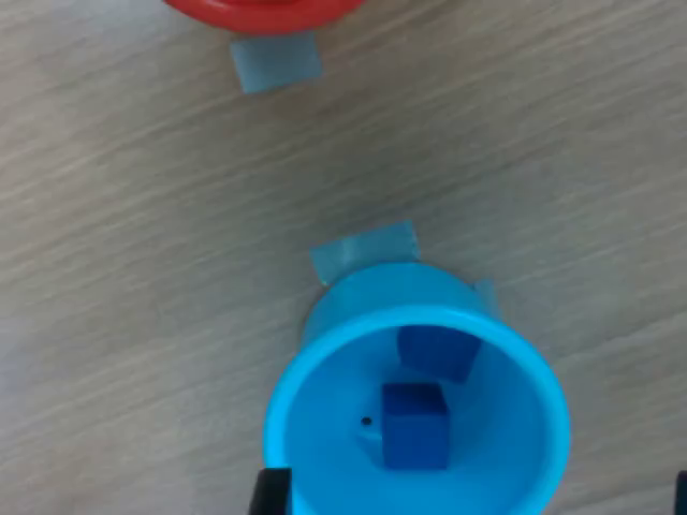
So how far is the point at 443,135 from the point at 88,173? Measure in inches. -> ~5.5 inches
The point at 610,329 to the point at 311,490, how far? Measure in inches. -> ~5.7 inches
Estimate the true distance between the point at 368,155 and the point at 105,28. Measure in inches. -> ~4.3 inches
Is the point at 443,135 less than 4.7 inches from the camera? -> No
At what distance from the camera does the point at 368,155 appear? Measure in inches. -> ~10.2 inches
